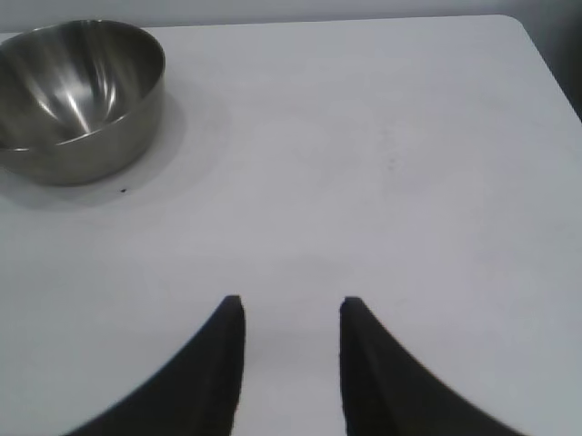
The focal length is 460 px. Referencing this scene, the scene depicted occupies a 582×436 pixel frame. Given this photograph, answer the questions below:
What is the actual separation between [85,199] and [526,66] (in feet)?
1.685

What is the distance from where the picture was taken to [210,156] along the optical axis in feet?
1.600

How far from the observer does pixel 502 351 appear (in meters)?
0.334

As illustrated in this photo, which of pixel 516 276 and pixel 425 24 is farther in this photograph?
pixel 425 24

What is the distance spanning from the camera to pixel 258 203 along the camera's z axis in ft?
1.445

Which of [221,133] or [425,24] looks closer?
[221,133]

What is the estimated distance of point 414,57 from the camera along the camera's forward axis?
22.99 inches

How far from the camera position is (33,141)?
496 millimetres

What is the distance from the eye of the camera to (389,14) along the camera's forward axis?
67.1 centimetres

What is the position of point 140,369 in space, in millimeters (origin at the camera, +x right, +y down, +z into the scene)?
(-112, 118, 342)

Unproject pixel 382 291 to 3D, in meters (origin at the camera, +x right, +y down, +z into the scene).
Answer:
(0.070, 0.066, 0.371)

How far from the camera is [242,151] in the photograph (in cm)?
49.0

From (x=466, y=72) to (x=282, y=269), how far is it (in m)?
0.345

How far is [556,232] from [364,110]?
0.756 ft

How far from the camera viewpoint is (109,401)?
0.328m

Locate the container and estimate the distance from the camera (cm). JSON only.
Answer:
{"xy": [77, 95], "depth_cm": 53.0}

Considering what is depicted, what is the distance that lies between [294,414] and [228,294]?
107 mm

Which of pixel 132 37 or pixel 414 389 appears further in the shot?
pixel 132 37
